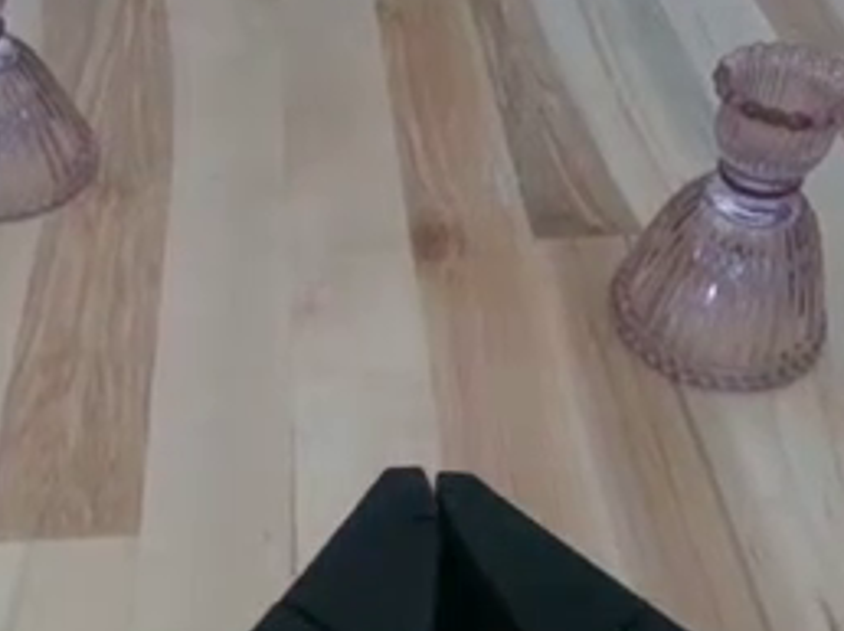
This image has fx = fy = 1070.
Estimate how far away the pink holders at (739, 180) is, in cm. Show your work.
True span ≈ 10.2 cm
Edges: (706, 386), (761, 43)
Span in pixels = √((761 − 706)² + (386 − 43)²) = 347 px
Depth = focal length × true span ÷ span in pixels = 1070 × 10.2 ÷ 347 = 31.5 cm
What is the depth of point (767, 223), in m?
0.31
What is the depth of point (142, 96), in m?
0.44
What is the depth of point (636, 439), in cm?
31.5
